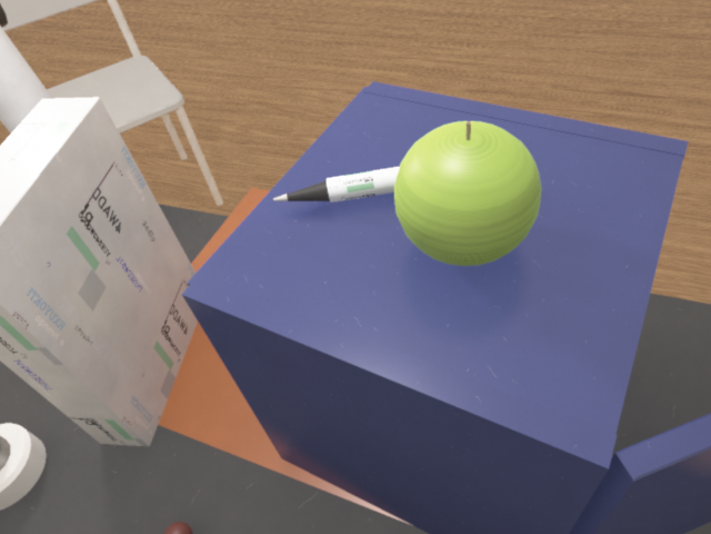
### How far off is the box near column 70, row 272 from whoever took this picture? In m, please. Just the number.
0.451

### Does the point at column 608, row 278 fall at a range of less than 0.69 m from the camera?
yes

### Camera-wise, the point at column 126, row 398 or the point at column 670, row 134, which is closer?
point at column 126, row 398

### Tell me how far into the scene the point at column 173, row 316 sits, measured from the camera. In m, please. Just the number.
0.613

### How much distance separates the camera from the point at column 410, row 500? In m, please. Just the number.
0.427

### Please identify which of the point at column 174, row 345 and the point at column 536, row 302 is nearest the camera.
point at column 536, row 302

